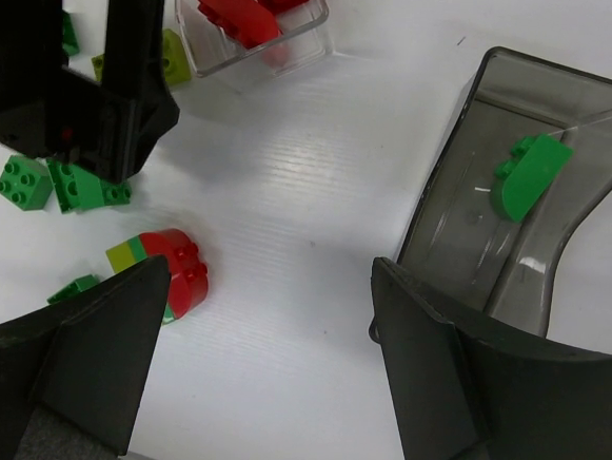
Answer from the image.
To bring the green lego at pixel x=524, y=176 horizontally closer to the green brick at pixel x=60, y=173, is moving it rightward in the image the wrong way?
yes
If the green brick at pixel x=60, y=173 tows the green lego at pixel x=524, y=176 behind it, which way is the pair heading in the image, right or left?
left
